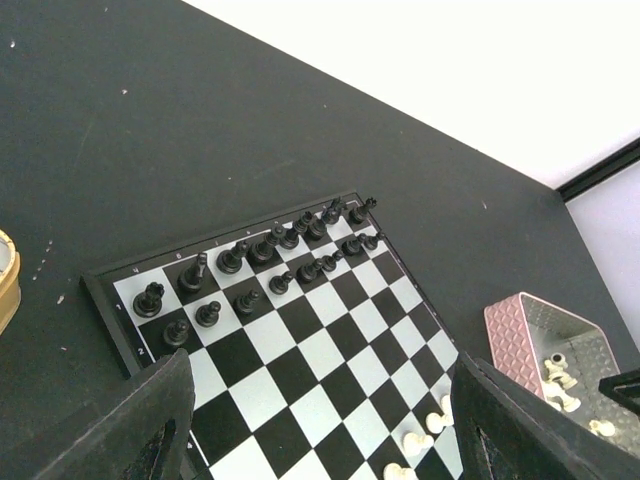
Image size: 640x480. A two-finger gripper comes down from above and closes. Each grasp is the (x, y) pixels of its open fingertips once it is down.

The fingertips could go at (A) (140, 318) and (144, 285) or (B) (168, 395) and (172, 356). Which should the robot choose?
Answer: A

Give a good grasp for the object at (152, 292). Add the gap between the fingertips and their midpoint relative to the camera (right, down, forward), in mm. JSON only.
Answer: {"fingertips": [[137, 337], [156, 269]], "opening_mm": 48, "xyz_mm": [-111, 38, 249]}

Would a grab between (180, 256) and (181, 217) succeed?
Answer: No

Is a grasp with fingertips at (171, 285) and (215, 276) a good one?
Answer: Yes

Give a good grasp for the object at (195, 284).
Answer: [[171, 265], [213, 290]]

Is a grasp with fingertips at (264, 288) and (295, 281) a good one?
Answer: Yes

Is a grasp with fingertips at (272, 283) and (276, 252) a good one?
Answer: No

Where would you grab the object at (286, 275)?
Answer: [[269, 301], [289, 268]]

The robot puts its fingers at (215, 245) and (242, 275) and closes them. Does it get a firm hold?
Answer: Yes

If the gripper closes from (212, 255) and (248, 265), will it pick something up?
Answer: Yes

